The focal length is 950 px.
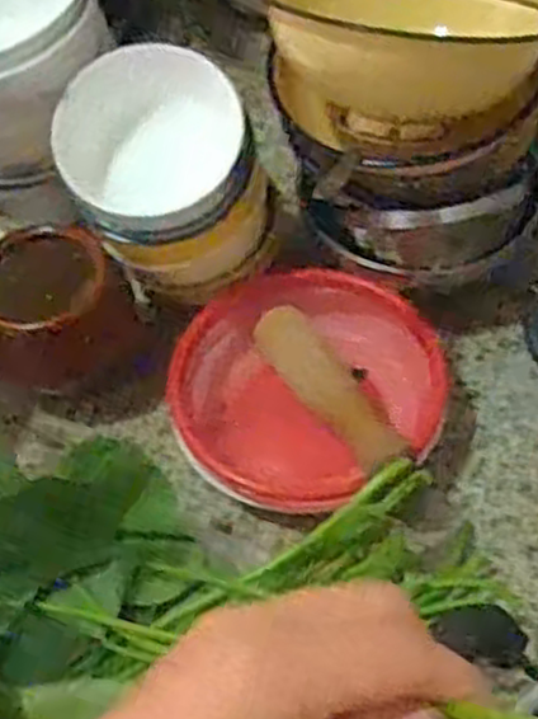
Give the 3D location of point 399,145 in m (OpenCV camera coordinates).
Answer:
(0.080, -0.130, 0.594)

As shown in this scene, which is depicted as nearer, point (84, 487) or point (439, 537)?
point (84, 487)

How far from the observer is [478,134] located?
23.25 inches

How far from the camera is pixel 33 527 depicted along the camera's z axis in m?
0.535

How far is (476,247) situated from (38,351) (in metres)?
0.300

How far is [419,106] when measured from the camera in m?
0.581

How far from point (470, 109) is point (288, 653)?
433 mm

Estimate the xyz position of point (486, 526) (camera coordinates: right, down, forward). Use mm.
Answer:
(141, 108, 601)

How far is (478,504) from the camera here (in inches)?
24.32

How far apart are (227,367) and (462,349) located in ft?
0.557

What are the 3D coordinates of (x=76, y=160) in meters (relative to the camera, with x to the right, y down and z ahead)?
(-0.120, -0.123, 0.619)

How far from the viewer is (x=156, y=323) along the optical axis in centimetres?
67.3

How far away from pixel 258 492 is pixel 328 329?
14.6 cm

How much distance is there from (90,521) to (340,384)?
0.566 ft

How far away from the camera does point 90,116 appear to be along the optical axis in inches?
24.15

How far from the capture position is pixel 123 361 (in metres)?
0.667

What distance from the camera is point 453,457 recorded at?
640mm

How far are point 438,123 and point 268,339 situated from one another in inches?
6.87

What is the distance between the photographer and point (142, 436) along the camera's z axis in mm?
666
